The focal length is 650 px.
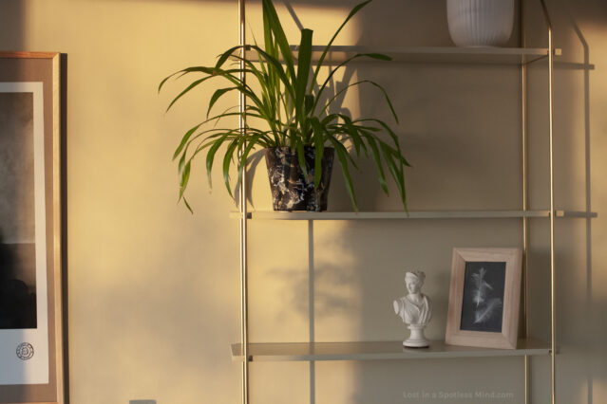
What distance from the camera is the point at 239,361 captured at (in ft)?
6.98

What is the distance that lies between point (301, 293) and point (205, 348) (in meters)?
0.37

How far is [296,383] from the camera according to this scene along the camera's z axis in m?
2.20

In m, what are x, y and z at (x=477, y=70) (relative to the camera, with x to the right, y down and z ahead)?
(0.60, -0.46, 2.25)

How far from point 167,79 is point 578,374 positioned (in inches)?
66.9

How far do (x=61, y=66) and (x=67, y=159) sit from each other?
0.30m

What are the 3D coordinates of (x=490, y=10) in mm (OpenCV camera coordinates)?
(577, -590, 2004)

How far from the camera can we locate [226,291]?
7.14 feet

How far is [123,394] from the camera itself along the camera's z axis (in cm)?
215

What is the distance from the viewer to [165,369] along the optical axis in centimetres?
216

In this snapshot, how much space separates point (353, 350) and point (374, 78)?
910 millimetres

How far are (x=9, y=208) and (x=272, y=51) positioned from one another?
986 millimetres

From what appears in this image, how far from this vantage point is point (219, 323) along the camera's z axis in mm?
2174

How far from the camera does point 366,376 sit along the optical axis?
7.30ft

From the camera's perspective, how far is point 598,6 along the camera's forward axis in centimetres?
219

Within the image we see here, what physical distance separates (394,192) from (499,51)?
0.56 m

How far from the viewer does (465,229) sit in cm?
225

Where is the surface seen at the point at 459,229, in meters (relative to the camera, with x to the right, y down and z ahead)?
(0.54, 0.10, 2.25)
